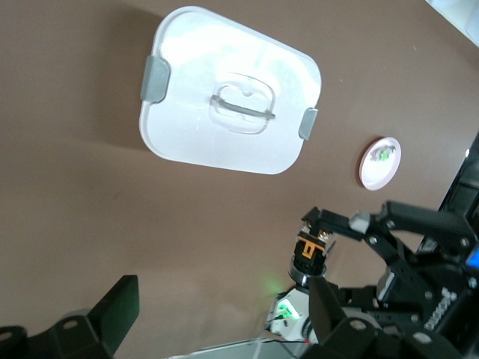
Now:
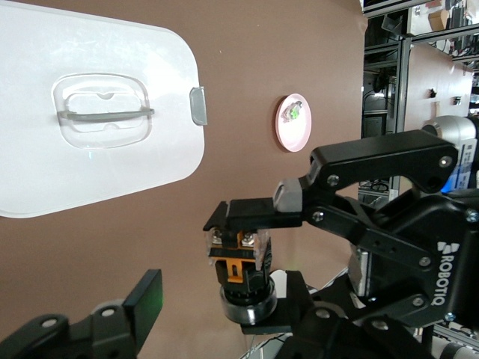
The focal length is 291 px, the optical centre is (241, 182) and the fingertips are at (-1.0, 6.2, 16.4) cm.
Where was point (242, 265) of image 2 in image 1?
[314, 249]
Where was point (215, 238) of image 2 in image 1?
[305, 226]
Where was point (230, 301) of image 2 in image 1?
[296, 266]
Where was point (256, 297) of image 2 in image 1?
[312, 271]
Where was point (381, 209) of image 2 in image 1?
[416, 253]
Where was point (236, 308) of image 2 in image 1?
[297, 272]
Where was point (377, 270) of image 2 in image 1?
[396, 287]
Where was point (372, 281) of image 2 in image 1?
[390, 293]
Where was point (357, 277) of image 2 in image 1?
[381, 287]
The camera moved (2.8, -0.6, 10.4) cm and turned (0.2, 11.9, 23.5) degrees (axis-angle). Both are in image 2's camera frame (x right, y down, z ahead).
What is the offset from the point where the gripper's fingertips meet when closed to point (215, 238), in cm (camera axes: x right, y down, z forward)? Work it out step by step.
Same point in image 1: (305, 226)
Lens distortion: small
With the camera's turn undone = (305, 226) rotated by (-0.2, -11.9, -23.5) degrees = (257, 209)
Disparity in x = 257 - 215 = 42 px
Pixels from centre = 257 - 241 = 16 px
Depth = (focal length × move right - pixels from centre × move ahead) / disparity = (291 × 2.8 - 16 × 10.4) / 42 = (814.8 - 166.4) / 42 = 648.4 / 42 = 15.4 cm
Right of the camera = (x - centre x) × depth / focal length = (215 - 241) × 15.4 / 291 = -1.4 cm
Down from the camera = (y - centre y) × depth / focal length = (238 - 182) × 15.4 / 291 = 3.0 cm
From the fingertips = (right, down, depth) - fingertips = (-1.4, 3.0, 15.4) - (-1.0, 6.2, 16.4) = (-0.4, -3.2, -1.0) cm
Between the fingers? no
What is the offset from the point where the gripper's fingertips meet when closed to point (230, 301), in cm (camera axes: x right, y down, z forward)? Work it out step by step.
Same point in image 1: (296, 266)
Lens distortion: small
With the camera's turn undone = (296, 266) rotated by (-0.2, -11.9, -23.5) degrees = (265, 249)
Disparity in y = 249 - 301 = -52 px
Pixels from centre = 249 - 182 = 67 px
Depth = (focal length × move down - pixels from centre × move ahead) / disparity = (291 × (-0.6) - 67 × 10.4) / (-52) = (-174.6 - 696.8) / (-52) = -871.4 / (-52) = 16.8 cm
Right of the camera = (x - centre x) × depth / focal length = (230 - 241) × 16.8 / 291 = -0.6 cm
Down from the camera = (y - centre y) × depth / focal length = (301 - 182) × 16.8 / 291 = 6.9 cm
From the fingertips = (right, down, depth) - fingertips = (-0.6, 6.9, 16.8) - (-1.0, 6.2, 16.4) = (0.4, 0.7, 0.4) cm
Between the fingers? yes
